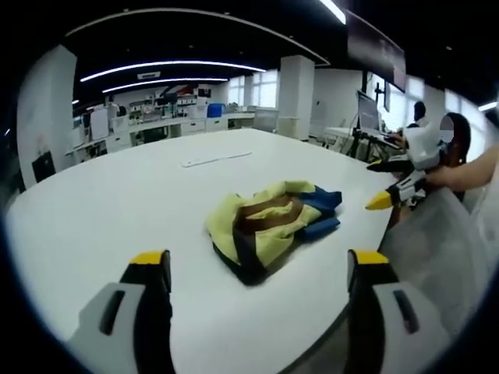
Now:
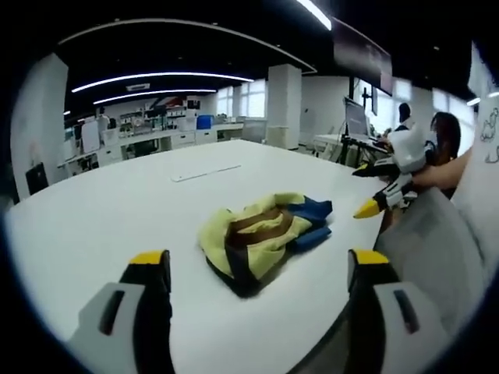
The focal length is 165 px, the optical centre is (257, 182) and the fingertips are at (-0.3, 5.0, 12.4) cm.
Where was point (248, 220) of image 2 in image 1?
[257, 205]
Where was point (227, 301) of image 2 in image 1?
[232, 289]
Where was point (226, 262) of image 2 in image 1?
[233, 249]
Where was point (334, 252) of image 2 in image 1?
[343, 243]
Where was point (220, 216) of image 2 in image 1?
[229, 202]
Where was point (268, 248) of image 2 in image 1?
[277, 235]
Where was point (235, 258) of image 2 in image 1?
[243, 245]
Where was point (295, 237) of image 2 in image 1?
[304, 225]
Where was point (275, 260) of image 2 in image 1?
[283, 248]
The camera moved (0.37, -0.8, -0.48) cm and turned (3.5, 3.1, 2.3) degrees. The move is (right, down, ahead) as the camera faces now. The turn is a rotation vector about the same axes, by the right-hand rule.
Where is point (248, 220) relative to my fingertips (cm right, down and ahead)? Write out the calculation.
Match in image 1: (257, 205)
Lens distortion: small
Without the rotation = (257, 205) rotated by (-3.5, -3.1, -2.3) degrees = (249, 216)
Disparity in y = 216 - 220 = -4 px, too small to triangulate
Depth by eye ~ 26.4 cm
Right of the camera = (x - centre x) * depth / focal length = (248 - 257) * 26.4 / 165 = -1.4 cm
Down from the camera = (y - centre y) * depth / focal length = (220 - 182) * 26.4 / 165 = 6.1 cm
Offset = (right, down, depth) - fingertips = (-1.4, 6.1, 26.4) - (-0.3, 5.0, 12.4) = (-1.1, 1.1, 14.0) cm
Between the fingers? no
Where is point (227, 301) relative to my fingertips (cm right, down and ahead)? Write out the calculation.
Match in image 1: (232, 289)
Lens distortion: too large to triangulate
Depth by eye ~ 17.9 cm
Right of the camera ~ -4.1 cm
Down from the camera ~ 16.2 cm
Offset = (right, down, depth) - fingertips = (-4.1, 16.2, 17.9) - (-0.3, 5.0, 12.4) = (-3.8, 11.2, 5.5) cm
Between the fingers? no
